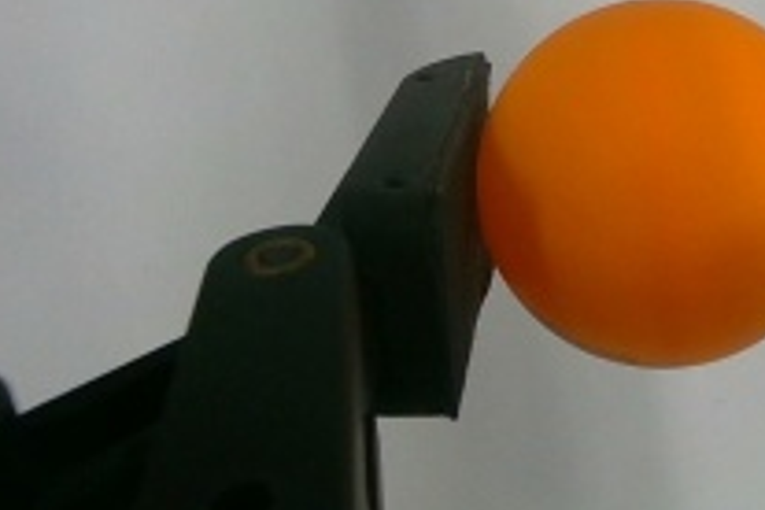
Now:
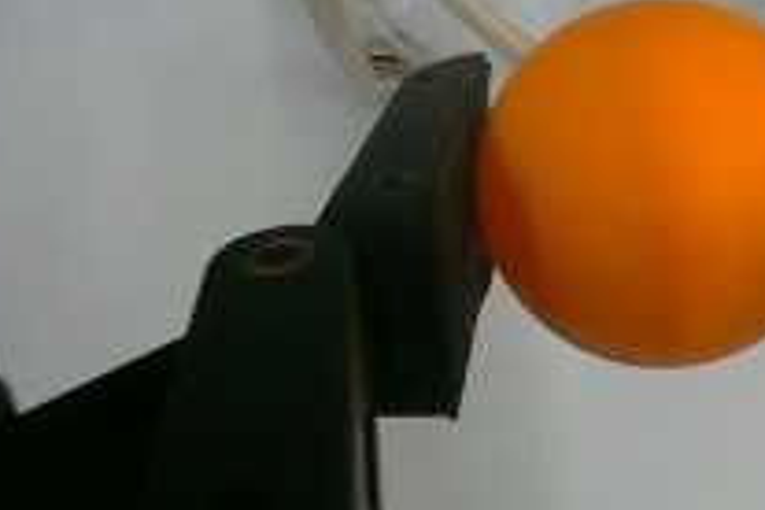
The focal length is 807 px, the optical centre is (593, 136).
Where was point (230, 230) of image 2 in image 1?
[217, 101]
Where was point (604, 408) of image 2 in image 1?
hidden
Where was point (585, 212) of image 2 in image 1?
moved
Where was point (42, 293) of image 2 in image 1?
out of view
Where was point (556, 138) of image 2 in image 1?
moved
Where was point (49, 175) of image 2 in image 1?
out of view
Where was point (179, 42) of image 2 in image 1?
out of view
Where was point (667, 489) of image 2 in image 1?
out of view
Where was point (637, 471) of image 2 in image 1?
out of view
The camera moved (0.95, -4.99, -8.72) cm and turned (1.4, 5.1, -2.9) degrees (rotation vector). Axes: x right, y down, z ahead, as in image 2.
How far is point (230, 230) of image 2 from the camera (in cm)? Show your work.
Match in image 1: (217, 101)
Lens distortion: small
Without the rotation = (217, 101) rotated by (-1.4, -5.1, 2.9) degrees = (128, 98)
Disparity in y = 98 − 230 = -132 px
Pixels from centre = 98 − 136 = -38 px
Depth = (focal length × move down − pixels from centre × move ahead) / disparity = (807 × (-4.99) − (-38) × (-8.72)) / (-132) = (-4026.93 − 331.36) / (-132) = -4358.29 / (-132) = 33.0 cm
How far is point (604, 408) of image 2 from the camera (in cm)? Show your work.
Match in image 1: hidden, so can't triangulate
Depth ≈ 32.7 cm
